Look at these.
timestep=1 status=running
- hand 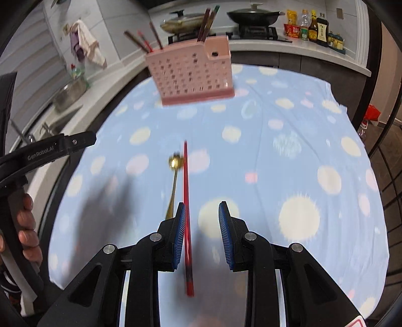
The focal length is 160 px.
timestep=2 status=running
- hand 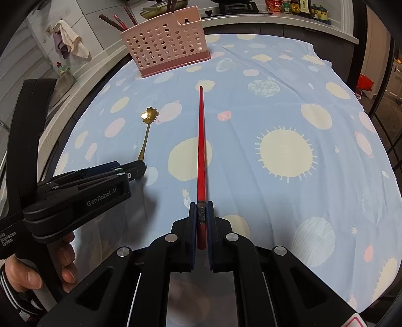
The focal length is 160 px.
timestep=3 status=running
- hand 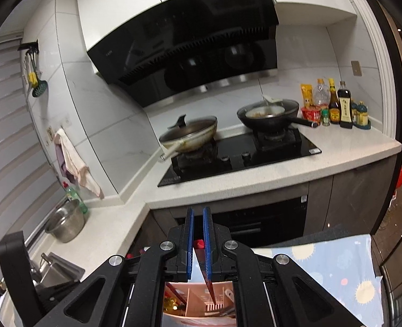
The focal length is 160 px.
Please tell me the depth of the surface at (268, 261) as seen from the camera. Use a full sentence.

From the lens, the surface at (268, 261) is about 6.7 centimeters away.

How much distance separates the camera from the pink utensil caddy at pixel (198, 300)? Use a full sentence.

Relative to the camera, the pink utensil caddy at pixel (198, 300) sits at a depth of 23.8 centimeters.

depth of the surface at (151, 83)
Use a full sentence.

Looking through the camera, the surface at (151, 83) is about 86.7 centimeters away.

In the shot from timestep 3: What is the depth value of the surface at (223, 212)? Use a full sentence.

Along the camera's viewing axis, the surface at (223, 212) is 65.4 centimeters out.

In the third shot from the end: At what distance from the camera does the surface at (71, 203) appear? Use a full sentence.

Measured from the camera, the surface at (71, 203) is 25.1 centimeters away.

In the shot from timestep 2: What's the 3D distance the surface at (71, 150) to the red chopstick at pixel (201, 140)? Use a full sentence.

Between the surface at (71, 150) and the red chopstick at pixel (201, 140), the distance is 32.0 centimeters.

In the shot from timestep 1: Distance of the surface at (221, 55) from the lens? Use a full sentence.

Measured from the camera, the surface at (221, 55) is 29.0 centimeters away.

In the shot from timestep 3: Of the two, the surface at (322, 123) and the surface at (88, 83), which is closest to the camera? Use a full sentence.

For the surface at (322, 123) versus the surface at (88, 83), closer to the camera is the surface at (88, 83).

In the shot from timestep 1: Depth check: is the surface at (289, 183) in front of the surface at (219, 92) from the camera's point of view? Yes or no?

yes

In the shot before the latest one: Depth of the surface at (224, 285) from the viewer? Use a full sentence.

Relative to the camera, the surface at (224, 285) sits at a depth of 10.3 centimeters.

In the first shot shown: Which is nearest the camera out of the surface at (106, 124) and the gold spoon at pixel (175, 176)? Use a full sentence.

Weighing the surface at (106, 124) against the gold spoon at pixel (175, 176) for camera distance, the nearer is the gold spoon at pixel (175, 176).

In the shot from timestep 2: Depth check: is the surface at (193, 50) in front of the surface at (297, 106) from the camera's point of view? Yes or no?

no

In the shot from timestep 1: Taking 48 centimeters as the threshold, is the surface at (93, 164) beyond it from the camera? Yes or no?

no

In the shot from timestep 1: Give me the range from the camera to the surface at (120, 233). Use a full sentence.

The range from the camera to the surface at (120, 233) is 19.7 centimeters.

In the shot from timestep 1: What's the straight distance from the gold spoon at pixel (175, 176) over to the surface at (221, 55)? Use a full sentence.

As the crow flies, the gold spoon at pixel (175, 176) to the surface at (221, 55) is 29.3 centimeters.

